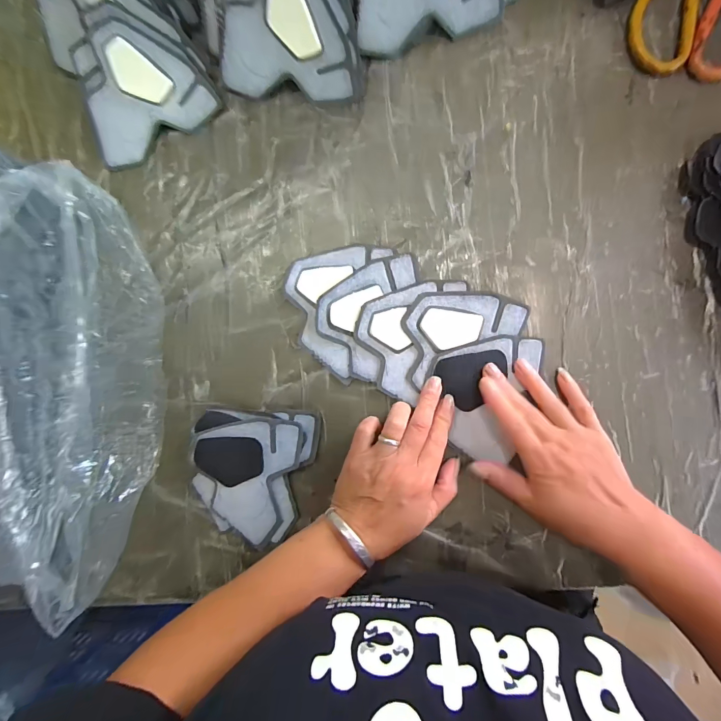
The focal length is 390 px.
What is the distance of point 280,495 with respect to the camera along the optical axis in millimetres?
371

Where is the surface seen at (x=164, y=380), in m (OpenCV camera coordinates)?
(-0.195, 0.021, 0.397)

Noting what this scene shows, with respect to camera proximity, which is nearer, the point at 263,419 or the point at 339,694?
the point at 339,694

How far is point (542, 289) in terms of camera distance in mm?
342

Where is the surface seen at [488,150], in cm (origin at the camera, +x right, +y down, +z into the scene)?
(11.8, -19.0, 34.7)

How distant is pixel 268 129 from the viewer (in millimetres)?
384

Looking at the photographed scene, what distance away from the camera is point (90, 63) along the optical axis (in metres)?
0.386

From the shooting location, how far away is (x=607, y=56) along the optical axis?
324 millimetres

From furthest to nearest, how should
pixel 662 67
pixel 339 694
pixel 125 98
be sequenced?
pixel 125 98
pixel 662 67
pixel 339 694

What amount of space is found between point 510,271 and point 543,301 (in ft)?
0.135

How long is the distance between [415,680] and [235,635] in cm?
14.7

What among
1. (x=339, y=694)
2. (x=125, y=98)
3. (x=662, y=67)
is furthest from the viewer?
(x=125, y=98)

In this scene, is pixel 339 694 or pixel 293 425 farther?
pixel 293 425

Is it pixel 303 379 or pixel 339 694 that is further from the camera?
pixel 303 379

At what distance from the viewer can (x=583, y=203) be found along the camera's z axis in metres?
0.331

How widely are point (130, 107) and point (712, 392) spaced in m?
0.597

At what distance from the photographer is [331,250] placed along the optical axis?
1.237 ft

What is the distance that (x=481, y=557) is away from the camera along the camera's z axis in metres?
0.344

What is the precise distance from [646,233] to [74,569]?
1.789 feet

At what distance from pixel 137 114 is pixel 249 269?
0.184m

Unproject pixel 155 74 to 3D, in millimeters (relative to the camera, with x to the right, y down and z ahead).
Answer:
(-189, -266, 376)

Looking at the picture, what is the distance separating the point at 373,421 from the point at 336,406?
0.165 ft

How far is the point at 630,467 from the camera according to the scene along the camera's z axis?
32.4 cm
